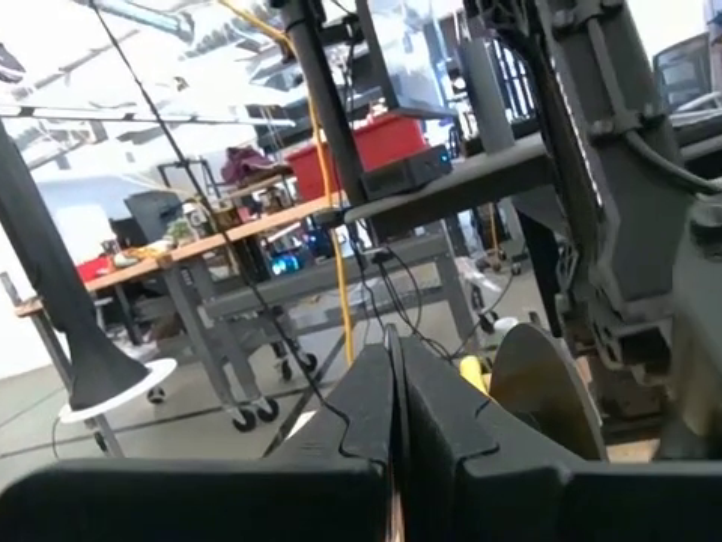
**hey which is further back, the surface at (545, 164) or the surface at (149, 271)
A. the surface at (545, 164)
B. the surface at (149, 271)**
B

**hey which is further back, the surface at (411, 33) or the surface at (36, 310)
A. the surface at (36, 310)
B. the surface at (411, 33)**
A

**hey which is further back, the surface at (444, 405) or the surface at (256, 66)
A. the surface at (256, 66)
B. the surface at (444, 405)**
A

